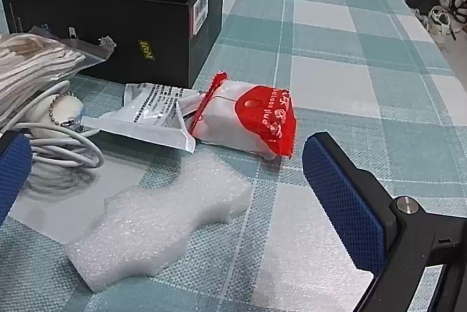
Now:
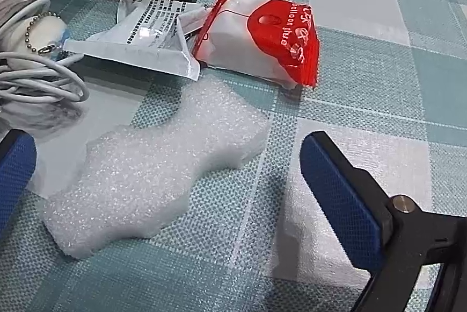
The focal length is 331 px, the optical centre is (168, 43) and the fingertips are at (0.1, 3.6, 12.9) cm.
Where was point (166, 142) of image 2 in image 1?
[170, 198]
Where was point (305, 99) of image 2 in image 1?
[284, 167]
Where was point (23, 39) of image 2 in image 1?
[47, 113]
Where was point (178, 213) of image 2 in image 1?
[178, 256]
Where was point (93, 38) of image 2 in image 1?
[105, 116]
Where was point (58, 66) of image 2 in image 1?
[80, 137]
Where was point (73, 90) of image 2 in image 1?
[90, 157]
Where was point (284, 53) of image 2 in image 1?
[265, 130]
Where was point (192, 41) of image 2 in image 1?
[189, 121]
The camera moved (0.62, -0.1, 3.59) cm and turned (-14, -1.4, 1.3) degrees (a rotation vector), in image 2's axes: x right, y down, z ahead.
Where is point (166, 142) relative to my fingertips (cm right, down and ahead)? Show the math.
Match in image 1: (170, 198)
Lens distortion: too large to triangulate
Depth by eye ≈ 12.0 cm
Right of the camera = (x − centre x) × depth / focal length = (166 − 168) × 12.0 / 331 = -0.1 cm
Down from the camera = (y − centre y) × depth / focal length = (142 − 43) × 12.0 / 331 = 3.6 cm
From the fingertips = (right, down, depth) − fingertips = (-0.1, 3.6, 12.0) − (0.1, 3.6, 12.9) = (-0.2, 0.0, -0.9) cm
Is that point where the fingertips would close? yes
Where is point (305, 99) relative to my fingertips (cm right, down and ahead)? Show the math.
Match in image 1: (284, 167)
Lens distortion: too large to triangulate
Depth by eye ≈ 15.7 cm
Right of the camera ≈ 7.0 cm
Down from the camera ≈ 2.8 cm
From the fingertips = (right, down, depth) − fingertips = (7.0, 2.8, 15.7) − (0.1, 3.6, 12.9) = (6.9, -0.8, 2.8) cm
Is that point where the fingertips would close? no
